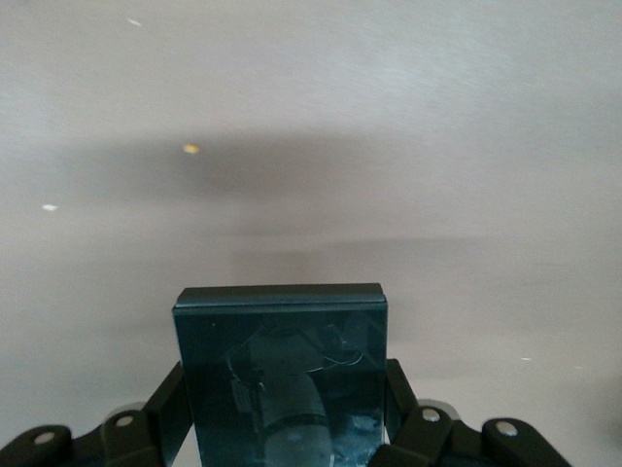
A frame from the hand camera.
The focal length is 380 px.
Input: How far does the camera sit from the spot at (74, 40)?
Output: The z-distance from the camera to the spot at (74, 40) is 173mm.
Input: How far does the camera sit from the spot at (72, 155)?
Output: The z-distance from the camera to the spot at (72, 155) is 188mm.
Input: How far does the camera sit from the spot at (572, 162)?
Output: The z-distance from the camera to the spot at (572, 162) is 182mm.
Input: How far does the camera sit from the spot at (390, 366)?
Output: The z-distance from the camera to the spot at (390, 366) is 143mm.
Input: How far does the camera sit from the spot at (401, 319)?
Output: The z-distance from the camera to the spot at (401, 319) is 209mm.
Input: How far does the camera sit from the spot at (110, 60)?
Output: The z-distance from the camera to the spot at (110, 60) is 175mm.
